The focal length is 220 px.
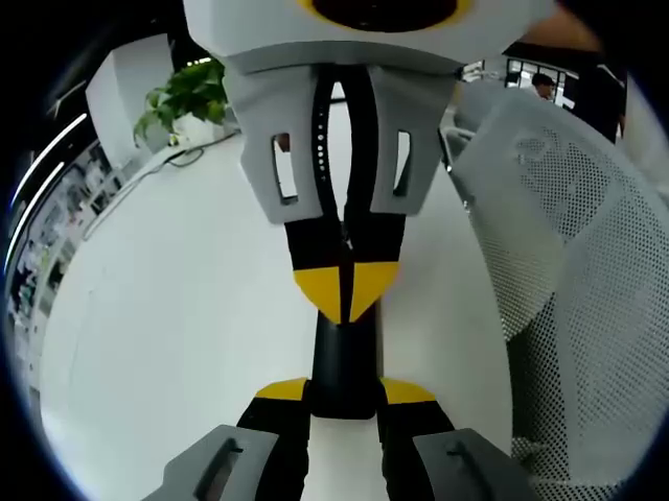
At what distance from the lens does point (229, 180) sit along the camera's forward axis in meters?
0.302

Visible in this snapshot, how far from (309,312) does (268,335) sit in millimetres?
36

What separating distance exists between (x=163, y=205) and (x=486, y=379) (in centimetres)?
52.1

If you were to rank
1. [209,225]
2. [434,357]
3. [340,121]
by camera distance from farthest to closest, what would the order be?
[340,121], [209,225], [434,357]

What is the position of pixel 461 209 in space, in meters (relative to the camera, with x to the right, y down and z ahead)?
(0.124, -0.062, 0.210)

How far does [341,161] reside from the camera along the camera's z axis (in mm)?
289

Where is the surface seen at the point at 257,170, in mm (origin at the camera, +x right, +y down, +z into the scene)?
(-32, -35, 71)

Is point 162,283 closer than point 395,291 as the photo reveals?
No

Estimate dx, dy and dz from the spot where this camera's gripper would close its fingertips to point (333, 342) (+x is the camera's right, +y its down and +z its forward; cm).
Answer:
(-0.5, -0.4, 0.5)

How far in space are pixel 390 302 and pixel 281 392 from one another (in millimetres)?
101

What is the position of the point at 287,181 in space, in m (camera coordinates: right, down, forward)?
(-0.077, -0.115, 0.272)

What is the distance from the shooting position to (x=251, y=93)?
0.172 feet

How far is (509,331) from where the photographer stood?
148mm

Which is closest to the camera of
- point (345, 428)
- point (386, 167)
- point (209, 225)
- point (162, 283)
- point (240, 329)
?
point (386, 167)

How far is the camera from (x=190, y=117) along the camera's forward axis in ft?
1.263

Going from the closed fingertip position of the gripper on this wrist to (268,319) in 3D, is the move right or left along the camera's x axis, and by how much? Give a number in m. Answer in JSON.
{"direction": "left", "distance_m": 0.057}

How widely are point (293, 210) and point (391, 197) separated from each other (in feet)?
0.131

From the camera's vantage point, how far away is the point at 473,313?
0.144 meters

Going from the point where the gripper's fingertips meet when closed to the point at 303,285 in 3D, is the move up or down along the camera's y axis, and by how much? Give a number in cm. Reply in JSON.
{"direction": "up", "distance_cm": 4.2}

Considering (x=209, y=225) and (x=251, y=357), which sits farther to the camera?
(x=209, y=225)

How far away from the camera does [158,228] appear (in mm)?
259

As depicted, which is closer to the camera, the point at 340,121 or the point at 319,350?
the point at 319,350

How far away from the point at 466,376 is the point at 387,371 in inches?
2.18

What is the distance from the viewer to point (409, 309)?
153 mm

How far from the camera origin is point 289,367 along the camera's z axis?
0.136 metres

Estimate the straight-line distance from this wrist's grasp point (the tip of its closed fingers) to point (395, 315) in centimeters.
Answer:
4.9

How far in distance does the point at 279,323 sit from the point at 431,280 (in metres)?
0.121
